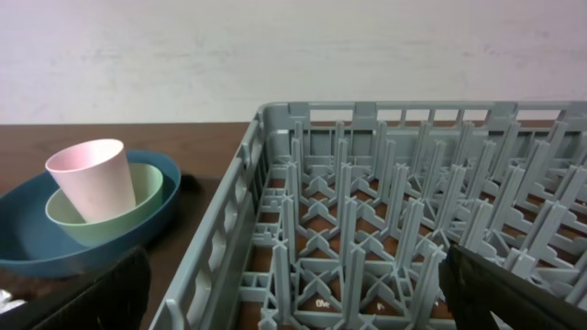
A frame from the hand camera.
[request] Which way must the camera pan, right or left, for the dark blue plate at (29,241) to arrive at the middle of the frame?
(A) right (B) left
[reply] (B)
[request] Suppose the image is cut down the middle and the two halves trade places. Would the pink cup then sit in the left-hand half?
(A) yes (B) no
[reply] (B)
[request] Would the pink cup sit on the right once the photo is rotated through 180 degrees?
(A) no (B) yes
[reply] (B)
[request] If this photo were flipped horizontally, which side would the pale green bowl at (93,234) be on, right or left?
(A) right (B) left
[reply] (A)
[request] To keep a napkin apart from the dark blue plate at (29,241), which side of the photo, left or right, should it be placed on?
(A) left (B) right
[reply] (B)
